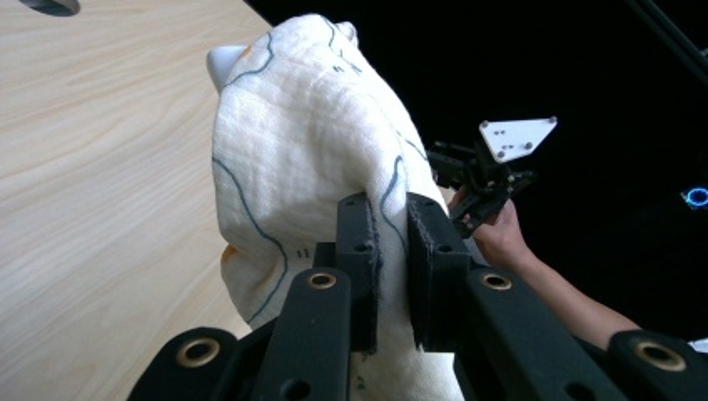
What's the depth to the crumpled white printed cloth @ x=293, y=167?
Roughly 116 millimetres from the viewpoint.
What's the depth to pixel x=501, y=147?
Roughly 373 millimetres from the viewpoint.
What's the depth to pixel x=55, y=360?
Roughly 211 millimetres from the viewpoint.
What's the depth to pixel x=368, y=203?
Roughly 98 millimetres from the viewpoint.
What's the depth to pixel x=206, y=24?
Roughly 464 millimetres from the viewpoint.
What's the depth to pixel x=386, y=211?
Roughly 94 millimetres from the viewpoint.
